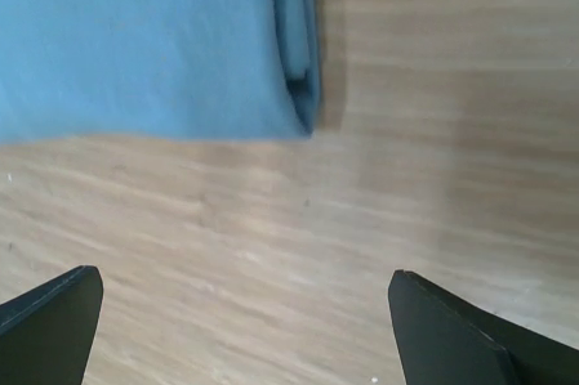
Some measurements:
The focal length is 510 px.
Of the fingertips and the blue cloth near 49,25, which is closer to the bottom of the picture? the fingertips
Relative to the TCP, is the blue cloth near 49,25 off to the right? nope
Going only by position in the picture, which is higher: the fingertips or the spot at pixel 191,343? the fingertips
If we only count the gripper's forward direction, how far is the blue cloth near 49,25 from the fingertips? ~123 millimeters
